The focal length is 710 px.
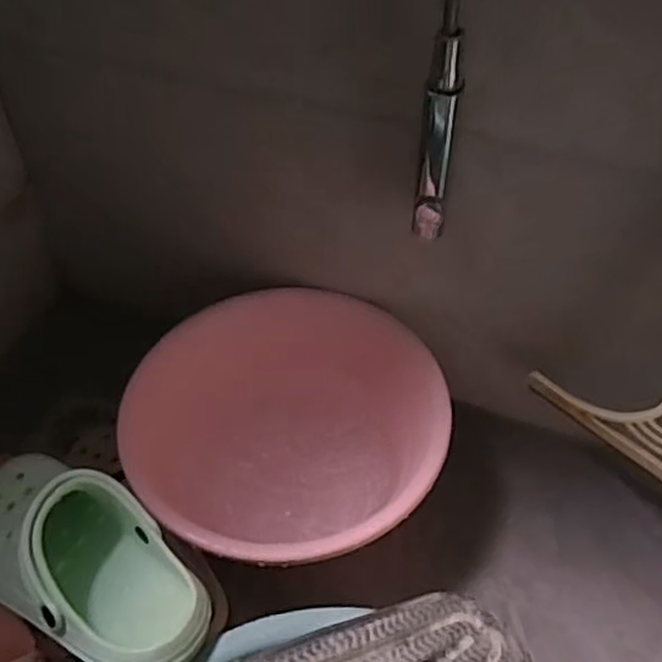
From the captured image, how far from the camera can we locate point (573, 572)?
689mm

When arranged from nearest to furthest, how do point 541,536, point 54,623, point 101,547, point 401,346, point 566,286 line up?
1. point 54,623
2. point 101,547
3. point 566,286
4. point 541,536
5. point 401,346

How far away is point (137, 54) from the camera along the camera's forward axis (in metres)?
0.65

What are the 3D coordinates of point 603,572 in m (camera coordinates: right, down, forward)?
(0.265, 0.234, 0.687)

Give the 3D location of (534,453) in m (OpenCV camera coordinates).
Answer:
(0.217, 0.131, 0.754)

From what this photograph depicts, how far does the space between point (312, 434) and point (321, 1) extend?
41.4 centimetres

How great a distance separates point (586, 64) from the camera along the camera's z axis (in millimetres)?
517

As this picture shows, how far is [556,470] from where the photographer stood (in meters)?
0.75

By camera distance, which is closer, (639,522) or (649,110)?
(649,110)

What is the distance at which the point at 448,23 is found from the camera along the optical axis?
0.48 m

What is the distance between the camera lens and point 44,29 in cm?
66.1

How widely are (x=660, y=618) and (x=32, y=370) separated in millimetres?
731

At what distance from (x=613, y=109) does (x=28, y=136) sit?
0.59 m

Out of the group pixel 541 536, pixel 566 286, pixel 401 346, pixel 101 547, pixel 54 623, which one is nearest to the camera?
pixel 54 623

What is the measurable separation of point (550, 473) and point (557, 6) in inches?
18.00

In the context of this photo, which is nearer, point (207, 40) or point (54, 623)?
point (54, 623)

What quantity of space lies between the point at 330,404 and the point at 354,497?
0.10 m

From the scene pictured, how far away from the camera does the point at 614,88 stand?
51.6 cm

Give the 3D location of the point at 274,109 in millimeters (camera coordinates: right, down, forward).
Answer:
(-51, -201, 640)

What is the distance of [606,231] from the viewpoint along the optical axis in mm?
584

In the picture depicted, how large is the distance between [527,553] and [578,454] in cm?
13.0

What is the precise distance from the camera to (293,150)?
0.67 m

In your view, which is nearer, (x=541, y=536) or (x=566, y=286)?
(x=566, y=286)
